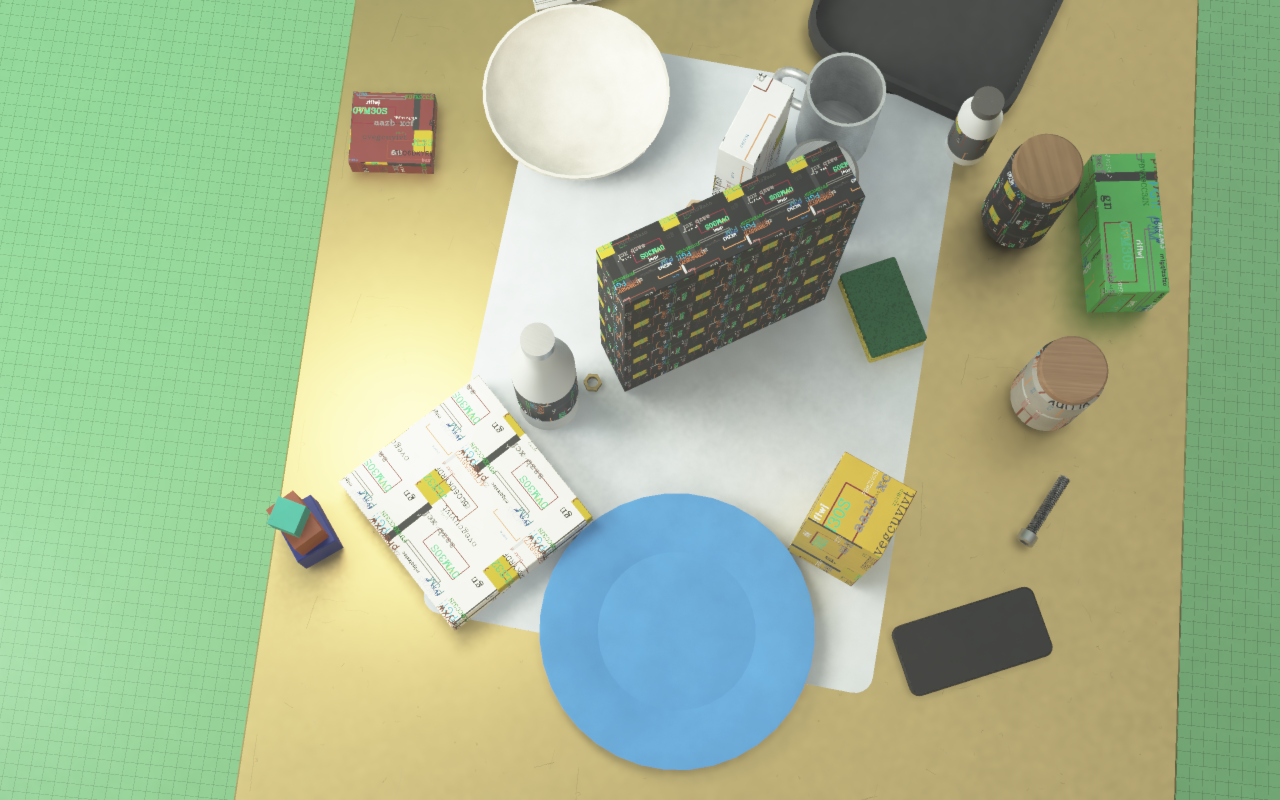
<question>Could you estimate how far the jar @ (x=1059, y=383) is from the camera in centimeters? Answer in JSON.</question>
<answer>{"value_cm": 158}</answer>
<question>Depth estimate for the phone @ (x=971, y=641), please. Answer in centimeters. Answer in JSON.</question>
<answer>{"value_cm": 164}</answer>
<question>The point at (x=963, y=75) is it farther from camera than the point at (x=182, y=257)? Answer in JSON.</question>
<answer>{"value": false}</answer>
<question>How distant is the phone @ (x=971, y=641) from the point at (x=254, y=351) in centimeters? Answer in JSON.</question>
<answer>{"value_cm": 120}</answer>
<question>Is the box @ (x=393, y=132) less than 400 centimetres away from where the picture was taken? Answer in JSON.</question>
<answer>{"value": true}</answer>
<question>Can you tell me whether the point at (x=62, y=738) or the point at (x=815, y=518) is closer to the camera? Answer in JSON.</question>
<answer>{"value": "point at (x=815, y=518)"}</answer>
